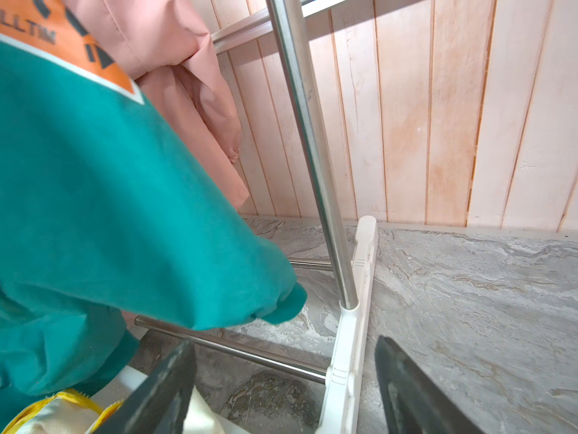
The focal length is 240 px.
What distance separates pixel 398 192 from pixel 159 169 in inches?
16.98

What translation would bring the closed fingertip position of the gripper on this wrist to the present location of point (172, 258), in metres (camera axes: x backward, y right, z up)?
(-0.072, -0.081, 0.023)

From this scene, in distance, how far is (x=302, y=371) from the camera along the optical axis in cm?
28.7

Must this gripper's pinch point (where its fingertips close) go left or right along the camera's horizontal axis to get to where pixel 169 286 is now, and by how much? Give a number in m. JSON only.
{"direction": "left", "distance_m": 0.085}

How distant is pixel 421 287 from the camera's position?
360 mm

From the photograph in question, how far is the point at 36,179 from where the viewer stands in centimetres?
12.9

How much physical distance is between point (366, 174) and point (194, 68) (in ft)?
1.105

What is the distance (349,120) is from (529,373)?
393mm

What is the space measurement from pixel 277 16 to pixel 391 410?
20.0 cm

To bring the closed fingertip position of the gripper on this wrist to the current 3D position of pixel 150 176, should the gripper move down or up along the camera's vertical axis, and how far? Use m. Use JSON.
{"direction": "up", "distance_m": 0.072}

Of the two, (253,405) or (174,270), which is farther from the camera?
(253,405)

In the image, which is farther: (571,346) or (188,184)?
(571,346)

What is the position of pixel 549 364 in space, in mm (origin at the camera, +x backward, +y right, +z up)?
(-255, 272, -143)

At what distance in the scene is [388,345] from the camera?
0.282 ft

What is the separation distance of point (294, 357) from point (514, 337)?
0.263m

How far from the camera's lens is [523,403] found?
9.38 inches

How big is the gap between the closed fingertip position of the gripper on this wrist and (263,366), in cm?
28.7

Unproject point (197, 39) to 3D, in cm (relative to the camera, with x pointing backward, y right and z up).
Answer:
(-32.2, -12.2, 22.2)

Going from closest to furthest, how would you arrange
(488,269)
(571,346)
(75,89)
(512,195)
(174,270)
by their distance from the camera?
(75,89) → (174,270) → (571,346) → (488,269) → (512,195)

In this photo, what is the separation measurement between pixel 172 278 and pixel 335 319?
0.263m

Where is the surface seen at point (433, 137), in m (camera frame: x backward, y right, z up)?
(-0.391, 0.234, 0.120)

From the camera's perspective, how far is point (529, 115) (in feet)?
1.068

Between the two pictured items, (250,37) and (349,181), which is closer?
(250,37)

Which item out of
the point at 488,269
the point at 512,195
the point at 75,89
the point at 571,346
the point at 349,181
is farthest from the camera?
the point at 349,181

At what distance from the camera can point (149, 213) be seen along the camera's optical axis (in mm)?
155

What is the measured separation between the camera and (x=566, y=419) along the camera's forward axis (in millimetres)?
223

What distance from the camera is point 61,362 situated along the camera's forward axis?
18.1 cm
